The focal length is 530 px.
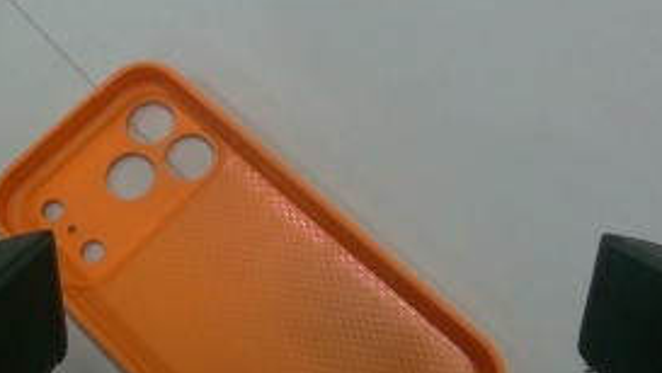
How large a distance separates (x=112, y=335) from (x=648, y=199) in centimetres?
17.2

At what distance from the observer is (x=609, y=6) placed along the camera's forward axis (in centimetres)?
20.7

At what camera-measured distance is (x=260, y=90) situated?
0.186 meters

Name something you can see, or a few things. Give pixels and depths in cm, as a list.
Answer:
- orange phone case [243,320]: 15.4 cm

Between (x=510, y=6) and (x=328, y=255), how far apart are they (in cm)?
11.6

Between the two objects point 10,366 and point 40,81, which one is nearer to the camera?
point 10,366

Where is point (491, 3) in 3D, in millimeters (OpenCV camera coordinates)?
(57, -66, 204)

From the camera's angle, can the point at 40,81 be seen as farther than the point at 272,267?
Yes

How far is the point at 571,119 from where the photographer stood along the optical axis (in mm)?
188

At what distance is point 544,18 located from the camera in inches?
8.00

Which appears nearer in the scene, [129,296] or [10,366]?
[10,366]

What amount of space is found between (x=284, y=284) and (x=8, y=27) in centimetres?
14.3

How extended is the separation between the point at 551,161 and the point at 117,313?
0.481 ft

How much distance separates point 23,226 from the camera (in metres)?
0.158

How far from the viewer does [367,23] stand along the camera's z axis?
19.8 cm

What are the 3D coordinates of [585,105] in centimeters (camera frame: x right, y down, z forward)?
(8.5, -2.7, 19.0)

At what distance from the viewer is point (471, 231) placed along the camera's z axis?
17.1 cm

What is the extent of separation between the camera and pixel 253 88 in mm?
186
